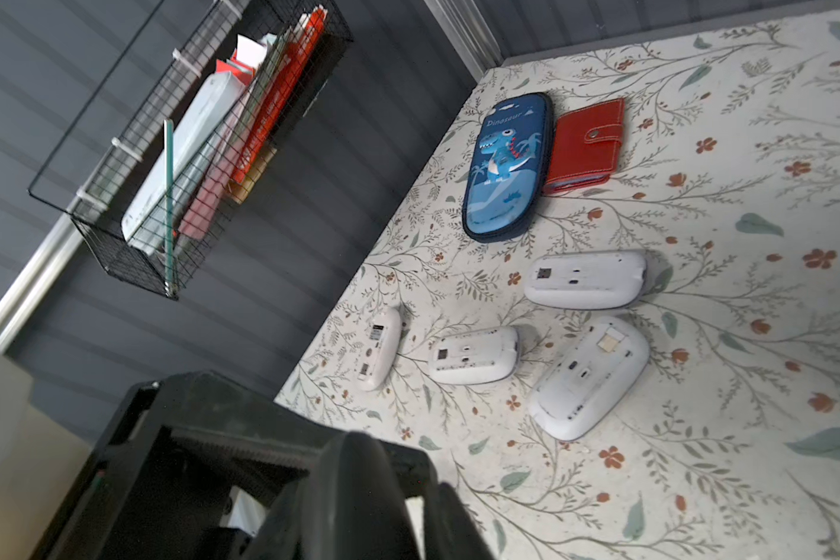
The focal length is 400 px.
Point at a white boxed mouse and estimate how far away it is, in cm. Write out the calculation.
Position in the image: (593, 376)
Edge pixels: (545, 431), (632, 326)
Size in the image = √((632 − 545)² + (431 − 326)²) = 136 px
Real size ≈ 11.0 cm
Distance = focal length × real size ÷ size in the image = 400 × 11.0 ÷ 136 = 32.4 cm
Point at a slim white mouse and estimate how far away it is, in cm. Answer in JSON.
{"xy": [470, 359], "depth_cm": 42.3}
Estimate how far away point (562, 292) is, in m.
0.389
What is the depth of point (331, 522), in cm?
7.5
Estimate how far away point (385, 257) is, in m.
0.667
